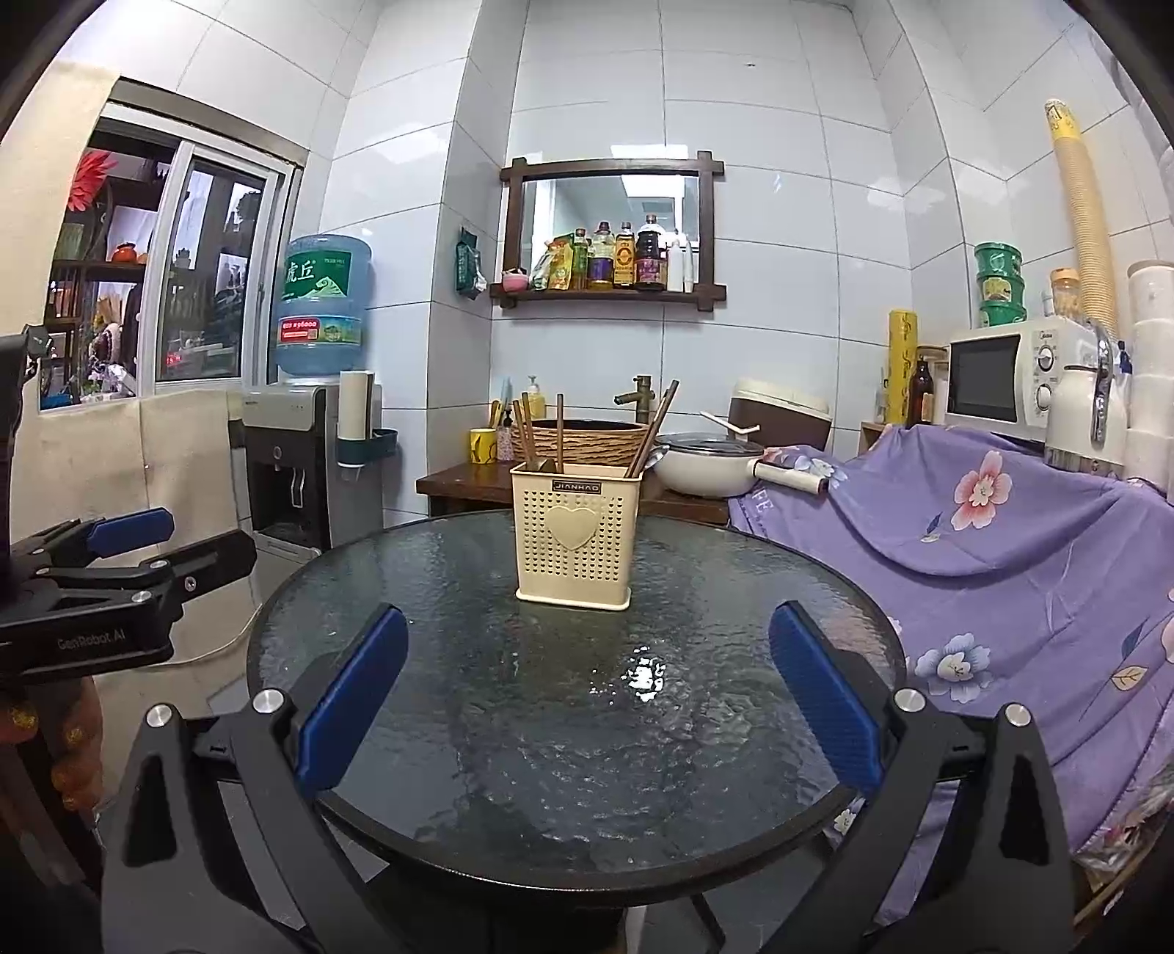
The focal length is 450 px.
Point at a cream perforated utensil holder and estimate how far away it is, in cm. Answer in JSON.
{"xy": [577, 536], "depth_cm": 49.1}
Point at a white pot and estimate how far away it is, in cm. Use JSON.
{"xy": [705, 463], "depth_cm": 99.0}
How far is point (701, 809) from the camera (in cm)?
22.1
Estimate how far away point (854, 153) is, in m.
1.11
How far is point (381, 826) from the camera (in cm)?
18.7
